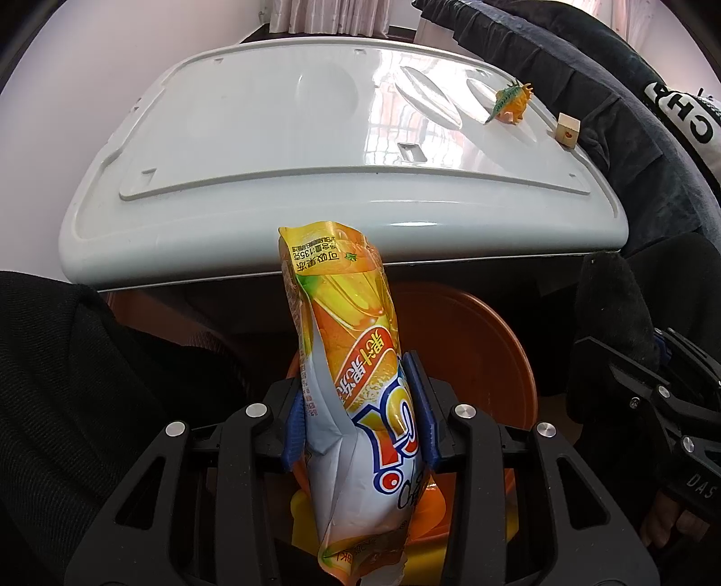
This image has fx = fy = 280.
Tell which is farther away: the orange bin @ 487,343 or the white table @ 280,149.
The orange bin
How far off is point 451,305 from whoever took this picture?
About 10.3 inches
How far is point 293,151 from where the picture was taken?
About 7.5 inches
